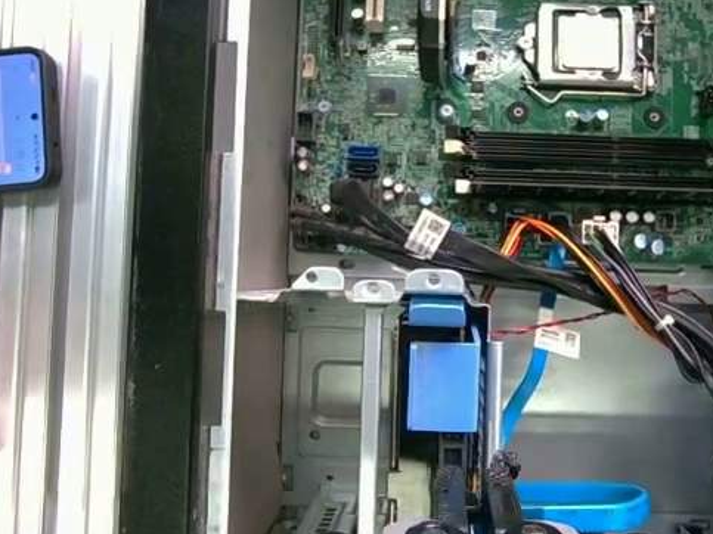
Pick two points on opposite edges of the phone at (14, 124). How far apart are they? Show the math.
Physical size ≈ 7.9 cm
Opposite edges: (14, 49), (14, 191)
Apparent size = 191 - 49 = 142 px
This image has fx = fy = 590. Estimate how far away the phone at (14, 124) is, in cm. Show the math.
Distance = focal length · physical size / apparent size = 590 · 7.9 / 142 = 32.8 cm
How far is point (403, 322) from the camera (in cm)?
17.8
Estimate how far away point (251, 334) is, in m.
0.263
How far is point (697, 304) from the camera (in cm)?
32.1
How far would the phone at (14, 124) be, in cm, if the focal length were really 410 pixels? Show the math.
Distance = focal length · physical size / apparent size = 410 · 7.9 / 142 = 22.8 cm
